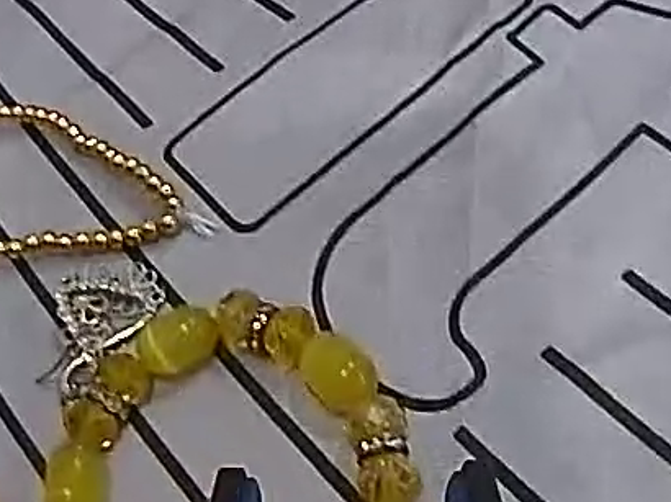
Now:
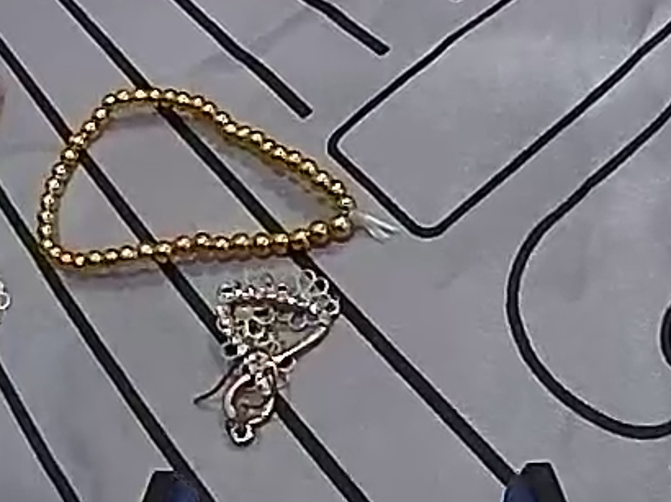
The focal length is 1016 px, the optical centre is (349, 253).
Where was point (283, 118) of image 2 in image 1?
[127, 129]
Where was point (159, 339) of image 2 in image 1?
[9, 327]
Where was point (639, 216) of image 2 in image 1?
[435, 210]
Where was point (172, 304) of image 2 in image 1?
[21, 296]
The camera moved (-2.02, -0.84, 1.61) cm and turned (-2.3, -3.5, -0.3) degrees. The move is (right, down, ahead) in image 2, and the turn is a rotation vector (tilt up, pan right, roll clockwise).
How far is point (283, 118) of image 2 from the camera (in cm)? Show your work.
Match in image 1: (127, 129)
Lens distortion: small
Without the rotation = (127, 129) rotated by (2.3, 3.5, 0.3) degrees = (191, 88)
Shift in x = 191 - 283 = -92 px
Pixels from centre = 191 - 349 = -158 px
Depth = (focal length * move right - pixels from centre * move ahead) / shift = (1016 * (-2.02) - (-158) * 1.61) / (-92) = (-2052.32 - (-254.38)) / (-92) = -1797.94 / (-92) = 19.5 cm
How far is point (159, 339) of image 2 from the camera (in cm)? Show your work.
Match in image 1: (9, 327)
Lens distortion: too large to triangulate
Depth by eye: about 17.1 cm
